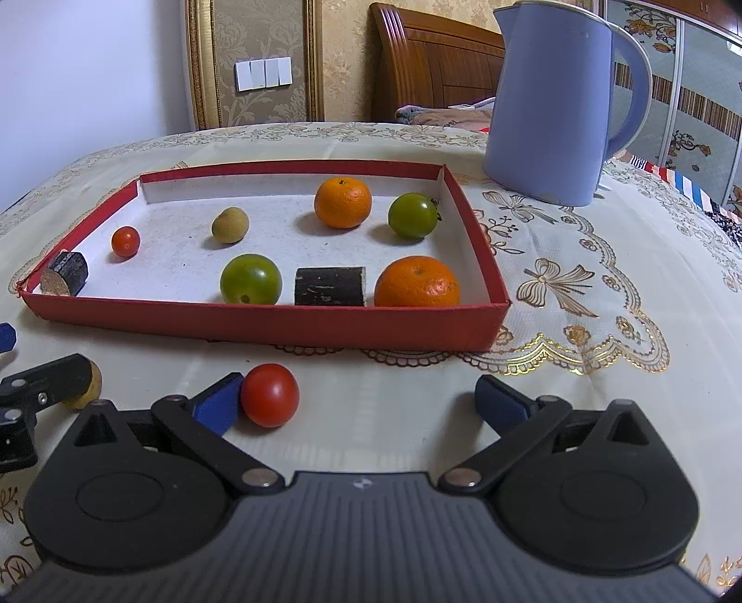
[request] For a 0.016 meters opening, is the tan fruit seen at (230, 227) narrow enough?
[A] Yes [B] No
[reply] [B]
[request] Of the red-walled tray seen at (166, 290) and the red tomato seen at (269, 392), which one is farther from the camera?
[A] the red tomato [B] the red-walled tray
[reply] [B]
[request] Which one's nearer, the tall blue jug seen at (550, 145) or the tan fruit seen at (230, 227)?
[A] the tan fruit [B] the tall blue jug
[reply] [A]
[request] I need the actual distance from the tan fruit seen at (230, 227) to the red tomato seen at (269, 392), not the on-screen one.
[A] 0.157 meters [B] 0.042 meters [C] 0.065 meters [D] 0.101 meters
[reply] [A]
